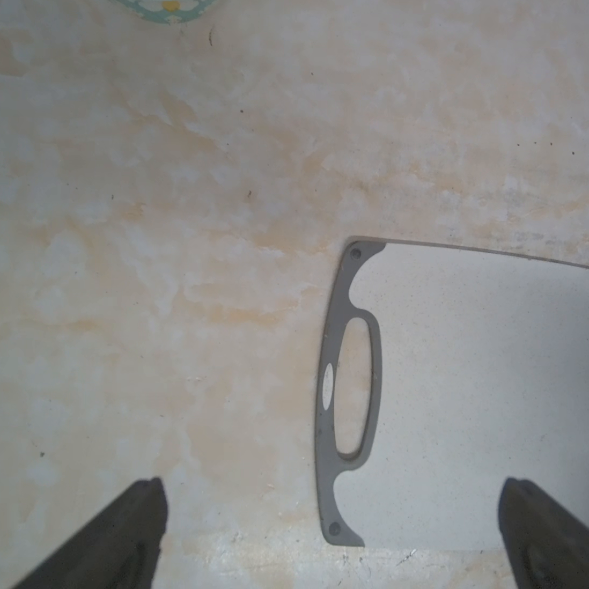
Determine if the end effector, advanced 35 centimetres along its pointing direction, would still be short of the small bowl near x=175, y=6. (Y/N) N
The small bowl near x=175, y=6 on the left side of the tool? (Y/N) Y
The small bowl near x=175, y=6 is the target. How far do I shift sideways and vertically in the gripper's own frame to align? left: 8.1 centimetres; up: 12.5 centimetres
